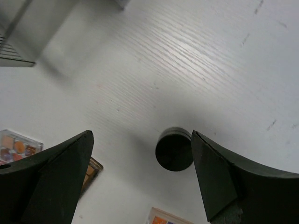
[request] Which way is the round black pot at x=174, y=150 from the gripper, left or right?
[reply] Right, that's it.
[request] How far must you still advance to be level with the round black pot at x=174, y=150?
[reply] Around 17 millimetres forward.
